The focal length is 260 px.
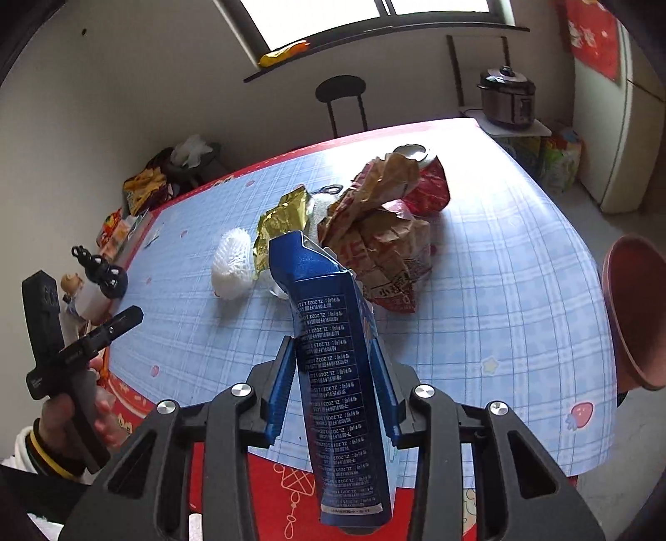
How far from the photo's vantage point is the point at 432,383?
223 millimetres

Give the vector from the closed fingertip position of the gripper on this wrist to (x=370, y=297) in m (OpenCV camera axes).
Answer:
(0.039, -0.015, 0.130)

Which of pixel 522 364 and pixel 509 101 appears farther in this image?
pixel 509 101

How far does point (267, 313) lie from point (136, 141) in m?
1.626

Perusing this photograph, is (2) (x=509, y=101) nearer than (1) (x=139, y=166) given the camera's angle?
Yes

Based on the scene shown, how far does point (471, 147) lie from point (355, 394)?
0.478 meters

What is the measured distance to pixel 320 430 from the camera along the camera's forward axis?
0.091 metres

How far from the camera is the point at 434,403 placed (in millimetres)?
69

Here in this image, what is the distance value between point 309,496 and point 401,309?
0.743 feet

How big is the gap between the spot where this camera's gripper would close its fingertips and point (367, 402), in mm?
41

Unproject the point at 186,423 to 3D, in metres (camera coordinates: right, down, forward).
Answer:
(-0.046, 0.047, 0.062)

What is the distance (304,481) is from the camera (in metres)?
0.207

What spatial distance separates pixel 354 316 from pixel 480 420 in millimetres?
65

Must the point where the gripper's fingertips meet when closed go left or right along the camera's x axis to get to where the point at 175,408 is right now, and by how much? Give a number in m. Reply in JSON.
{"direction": "left", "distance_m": 0.051}

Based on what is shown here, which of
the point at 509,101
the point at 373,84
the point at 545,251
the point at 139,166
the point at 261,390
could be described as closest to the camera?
the point at 261,390

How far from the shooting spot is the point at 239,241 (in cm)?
39.3

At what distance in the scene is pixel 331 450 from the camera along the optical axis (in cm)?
8.7

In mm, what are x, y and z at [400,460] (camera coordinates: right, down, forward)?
(66, 174, 192)

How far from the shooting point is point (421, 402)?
7.1 centimetres

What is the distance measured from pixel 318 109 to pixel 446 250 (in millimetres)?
1216

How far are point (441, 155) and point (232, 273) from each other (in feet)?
1.340

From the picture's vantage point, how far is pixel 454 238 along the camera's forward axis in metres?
0.301

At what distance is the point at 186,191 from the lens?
118.6 cm

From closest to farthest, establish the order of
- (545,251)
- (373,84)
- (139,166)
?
1. (545,251)
2. (373,84)
3. (139,166)

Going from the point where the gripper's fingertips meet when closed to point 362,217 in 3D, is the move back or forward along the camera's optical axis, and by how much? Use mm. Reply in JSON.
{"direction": "forward", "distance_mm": 123}

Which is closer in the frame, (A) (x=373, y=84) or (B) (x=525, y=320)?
(B) (x=525, y=320)

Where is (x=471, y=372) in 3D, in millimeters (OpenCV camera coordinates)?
(137, 93, 212)
